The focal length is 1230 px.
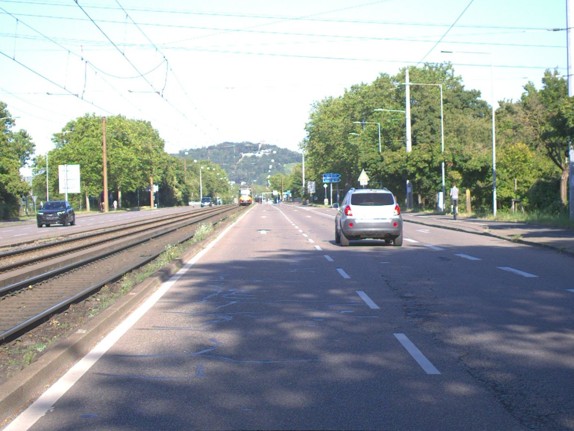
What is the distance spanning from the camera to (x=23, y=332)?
50.4ft

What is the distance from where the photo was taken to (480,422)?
854cm

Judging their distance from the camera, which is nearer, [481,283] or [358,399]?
[358,399]

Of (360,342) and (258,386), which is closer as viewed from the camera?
(258,386)

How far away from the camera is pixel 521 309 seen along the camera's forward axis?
1647cm

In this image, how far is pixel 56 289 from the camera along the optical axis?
22.8 meters

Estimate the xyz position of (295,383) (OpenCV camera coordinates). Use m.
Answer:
(0.07, 1.40, 10.39)

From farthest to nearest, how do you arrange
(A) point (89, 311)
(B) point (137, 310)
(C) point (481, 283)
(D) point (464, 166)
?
(D) point (464, 166), (C) point (481, 283), (A) point (89, 311), (B) point (137, 310)

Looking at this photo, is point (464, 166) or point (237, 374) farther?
point (464, 166)

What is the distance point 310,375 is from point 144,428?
2677 mm

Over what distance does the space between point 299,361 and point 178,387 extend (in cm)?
181

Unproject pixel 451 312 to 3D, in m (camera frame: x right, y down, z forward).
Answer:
(2.17, 1.27, 16.28)

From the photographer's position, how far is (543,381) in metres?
10.4

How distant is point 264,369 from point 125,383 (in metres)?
1.42

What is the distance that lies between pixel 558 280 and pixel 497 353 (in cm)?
1005

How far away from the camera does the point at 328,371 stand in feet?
36.1

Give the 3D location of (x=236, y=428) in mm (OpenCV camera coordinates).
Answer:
(-341, 1430, 8332)

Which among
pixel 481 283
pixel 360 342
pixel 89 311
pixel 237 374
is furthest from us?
pixel 481 283

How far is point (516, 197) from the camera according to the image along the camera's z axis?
72065mm

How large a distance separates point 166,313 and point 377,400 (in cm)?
711

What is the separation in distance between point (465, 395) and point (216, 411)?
2.06m

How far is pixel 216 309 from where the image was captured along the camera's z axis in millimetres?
16916

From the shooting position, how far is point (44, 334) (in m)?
14.8
